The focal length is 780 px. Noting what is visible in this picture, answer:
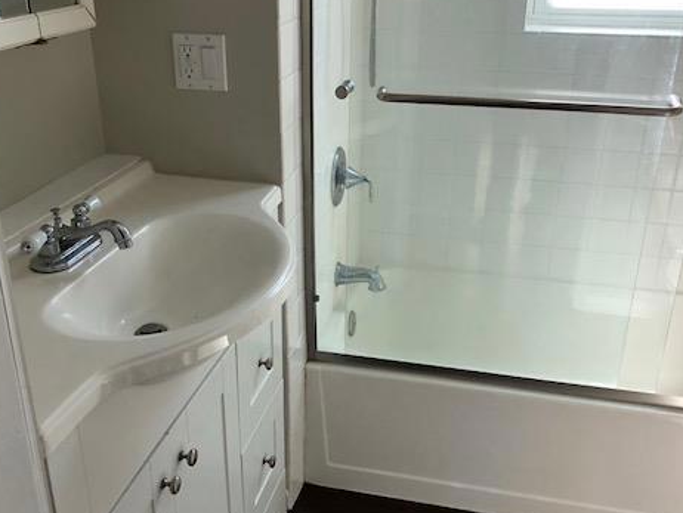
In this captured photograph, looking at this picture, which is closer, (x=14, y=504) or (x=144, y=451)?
(x=14, y=504)

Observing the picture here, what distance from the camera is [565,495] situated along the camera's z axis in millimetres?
2017

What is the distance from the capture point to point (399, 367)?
2.03m

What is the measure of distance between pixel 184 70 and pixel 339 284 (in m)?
0.83

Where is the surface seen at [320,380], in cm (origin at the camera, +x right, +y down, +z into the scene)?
(-6, 33, 206)

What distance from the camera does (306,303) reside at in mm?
2027

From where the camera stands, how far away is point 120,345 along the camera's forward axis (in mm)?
1044

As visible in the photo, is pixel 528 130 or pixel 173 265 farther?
pixel 528 130

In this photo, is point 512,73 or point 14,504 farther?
point 512,73

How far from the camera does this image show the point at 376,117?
2352 mm

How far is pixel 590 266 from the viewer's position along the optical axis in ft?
7.91

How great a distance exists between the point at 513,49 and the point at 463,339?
0.87 metres

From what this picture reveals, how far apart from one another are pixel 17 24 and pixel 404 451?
1396 mm

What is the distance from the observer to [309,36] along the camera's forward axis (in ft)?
5.81

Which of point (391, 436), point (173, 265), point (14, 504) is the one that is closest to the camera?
point (14, 504)

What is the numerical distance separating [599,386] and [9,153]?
1462 mm

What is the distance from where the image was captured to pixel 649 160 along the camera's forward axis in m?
2.35

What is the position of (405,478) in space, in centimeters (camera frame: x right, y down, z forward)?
(18, 61, 211)

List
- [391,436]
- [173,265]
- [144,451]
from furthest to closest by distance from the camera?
[391,436]
[173,265]
[144,451]

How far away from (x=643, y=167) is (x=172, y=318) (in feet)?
5.22

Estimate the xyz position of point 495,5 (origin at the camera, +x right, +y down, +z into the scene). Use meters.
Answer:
(0.45, -0.74, 2.32)

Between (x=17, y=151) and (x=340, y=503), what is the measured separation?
1.26 meters

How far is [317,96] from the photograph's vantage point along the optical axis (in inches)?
74.4
